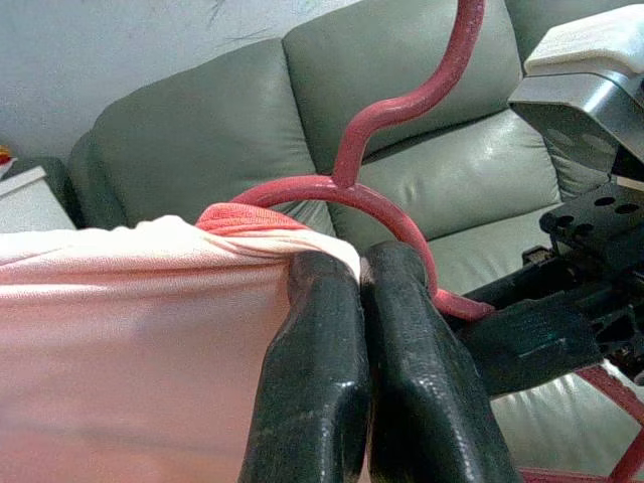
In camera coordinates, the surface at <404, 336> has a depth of 6.3 cm.
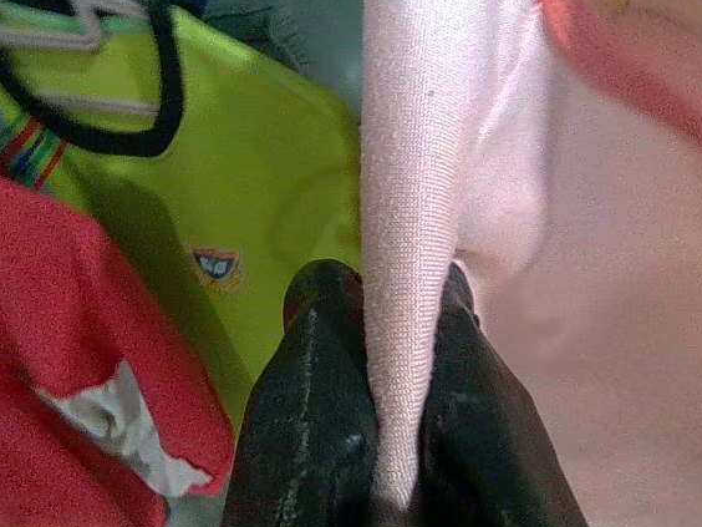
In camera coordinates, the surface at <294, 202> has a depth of 33.3 cm.
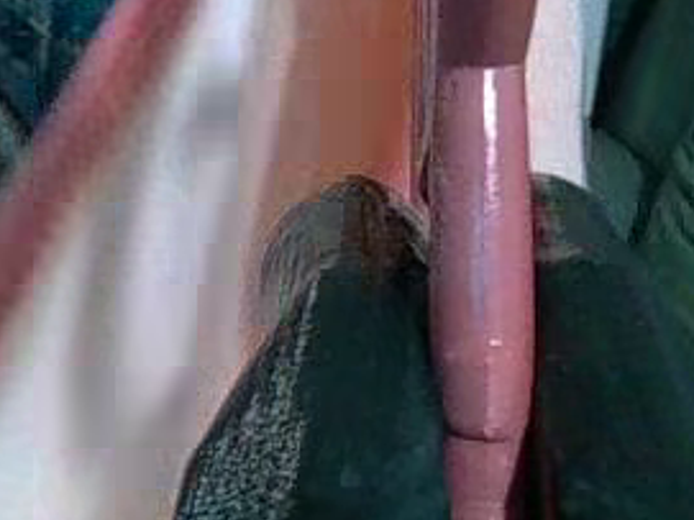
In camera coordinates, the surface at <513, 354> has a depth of 6.6 cm.
